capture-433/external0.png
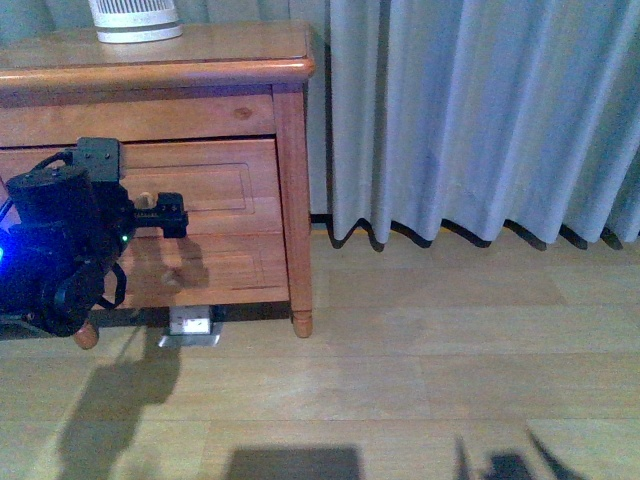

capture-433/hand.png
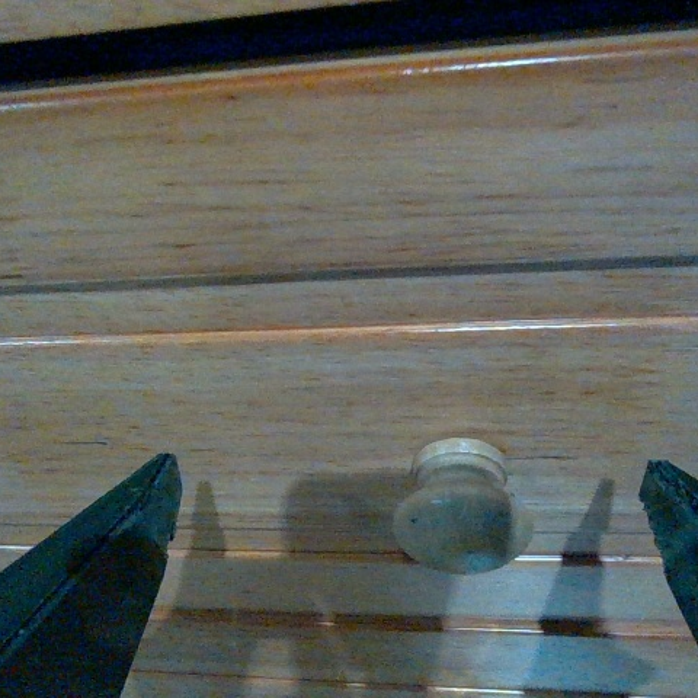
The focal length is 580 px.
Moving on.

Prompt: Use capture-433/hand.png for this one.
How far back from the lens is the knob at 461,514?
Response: Its depth is about 0.107 metres.

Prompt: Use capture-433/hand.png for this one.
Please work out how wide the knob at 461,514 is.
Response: I'd put it at 0.023 metres.

